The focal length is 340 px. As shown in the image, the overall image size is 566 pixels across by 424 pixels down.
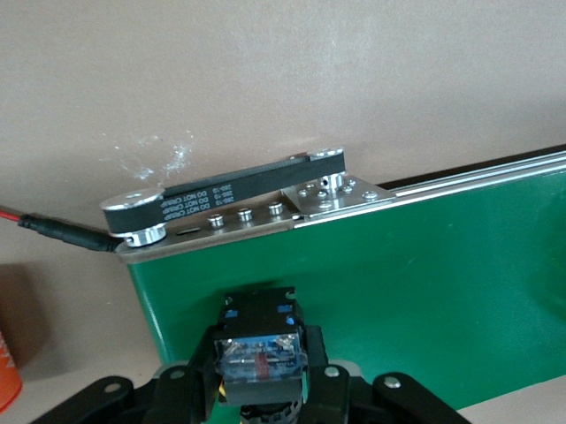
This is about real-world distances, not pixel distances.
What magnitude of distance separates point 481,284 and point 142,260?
18.5cm

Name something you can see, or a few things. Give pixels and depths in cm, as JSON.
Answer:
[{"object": "held button", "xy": [259, 349], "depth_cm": 13.1}]

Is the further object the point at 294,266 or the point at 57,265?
the point at 57,265

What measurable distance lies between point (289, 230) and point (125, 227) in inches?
2.92

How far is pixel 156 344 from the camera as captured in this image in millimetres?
174

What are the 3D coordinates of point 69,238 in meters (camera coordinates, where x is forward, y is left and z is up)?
(0.202, 0.129, -0.014)

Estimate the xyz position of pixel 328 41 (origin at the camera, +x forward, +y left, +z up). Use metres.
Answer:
(0.208, -0.026, 0.107)

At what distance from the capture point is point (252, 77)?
0.672 ft

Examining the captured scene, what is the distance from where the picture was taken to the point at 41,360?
8.92 inches

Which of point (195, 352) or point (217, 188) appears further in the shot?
point (217, 188)

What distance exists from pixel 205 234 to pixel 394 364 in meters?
0.134

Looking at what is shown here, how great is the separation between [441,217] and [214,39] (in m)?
0.161

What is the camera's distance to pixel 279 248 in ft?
0.548

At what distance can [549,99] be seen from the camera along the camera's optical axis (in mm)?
253

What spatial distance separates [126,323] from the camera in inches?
9.15

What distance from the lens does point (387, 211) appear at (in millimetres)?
173

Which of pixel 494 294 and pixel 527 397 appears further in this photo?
pixel 527 397

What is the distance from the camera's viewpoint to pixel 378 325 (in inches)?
7.52
